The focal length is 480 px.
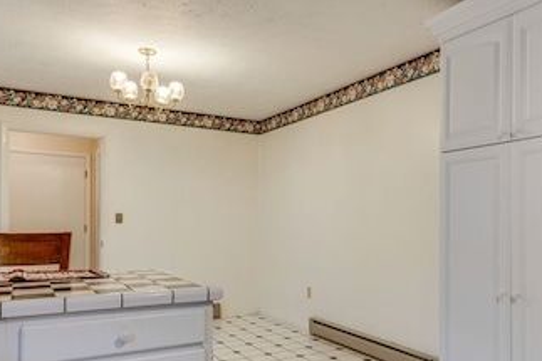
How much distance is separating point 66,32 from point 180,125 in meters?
2.14

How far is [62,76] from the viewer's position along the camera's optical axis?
4.27 m

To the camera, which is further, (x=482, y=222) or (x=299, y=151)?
(x=299, y=151)

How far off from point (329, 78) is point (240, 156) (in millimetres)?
1911

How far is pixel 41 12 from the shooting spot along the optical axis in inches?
119

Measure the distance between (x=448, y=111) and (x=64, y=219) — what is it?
519 centimetres

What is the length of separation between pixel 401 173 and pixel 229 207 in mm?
2464

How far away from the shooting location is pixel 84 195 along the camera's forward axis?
641 cm

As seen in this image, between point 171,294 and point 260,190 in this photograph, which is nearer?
point 171,294

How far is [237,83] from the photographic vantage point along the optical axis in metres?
4.30

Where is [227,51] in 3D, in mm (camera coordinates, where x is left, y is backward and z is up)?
(283, -3514, 887)

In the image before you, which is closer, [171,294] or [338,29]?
[171,294]

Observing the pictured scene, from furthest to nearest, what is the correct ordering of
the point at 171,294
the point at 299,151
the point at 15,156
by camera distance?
the point at 15,156 → the point at 299,151 → the point at 171,294

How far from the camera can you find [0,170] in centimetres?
460

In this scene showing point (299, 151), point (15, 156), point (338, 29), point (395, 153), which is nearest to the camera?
point (338, 29)

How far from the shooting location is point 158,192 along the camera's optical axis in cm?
525

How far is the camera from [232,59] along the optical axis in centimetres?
369

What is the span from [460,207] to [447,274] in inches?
14.4

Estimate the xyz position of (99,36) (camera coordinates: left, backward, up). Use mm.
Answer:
(1071, -3328, 906)

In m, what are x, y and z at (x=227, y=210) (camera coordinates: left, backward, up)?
(0.47, -5.58, -0.36)

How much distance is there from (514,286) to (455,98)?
1003 millimetres

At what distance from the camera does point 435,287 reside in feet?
10.8

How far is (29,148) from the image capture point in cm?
620
